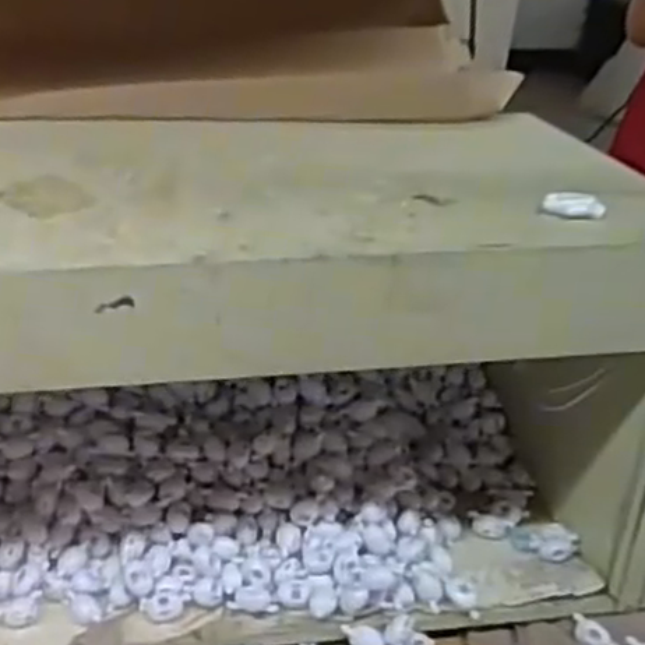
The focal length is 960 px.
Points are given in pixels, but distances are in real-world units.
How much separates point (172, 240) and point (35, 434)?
25.7 cm

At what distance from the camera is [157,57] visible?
93.3cm

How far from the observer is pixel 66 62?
0.92 meters

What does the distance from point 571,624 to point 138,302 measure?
0.39 meters

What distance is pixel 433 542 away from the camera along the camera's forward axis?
0.71 meters

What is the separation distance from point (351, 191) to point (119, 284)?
0.581 ft

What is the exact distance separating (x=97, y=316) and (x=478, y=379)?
47.6 centimetres

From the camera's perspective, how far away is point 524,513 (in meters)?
0.77

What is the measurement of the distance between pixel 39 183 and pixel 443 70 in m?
0.39

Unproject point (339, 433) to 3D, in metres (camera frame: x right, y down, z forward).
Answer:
(0.012, 0.087, 0.762)

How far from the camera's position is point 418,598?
0.67m

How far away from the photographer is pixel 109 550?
67.3cm

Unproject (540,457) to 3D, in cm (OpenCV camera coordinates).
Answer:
(17.0, 10.6, 78.3)

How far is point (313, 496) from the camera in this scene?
0.70 m

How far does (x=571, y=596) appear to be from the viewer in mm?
700

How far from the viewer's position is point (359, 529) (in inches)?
27.43

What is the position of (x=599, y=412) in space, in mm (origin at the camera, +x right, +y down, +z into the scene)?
(194, 63, 707)
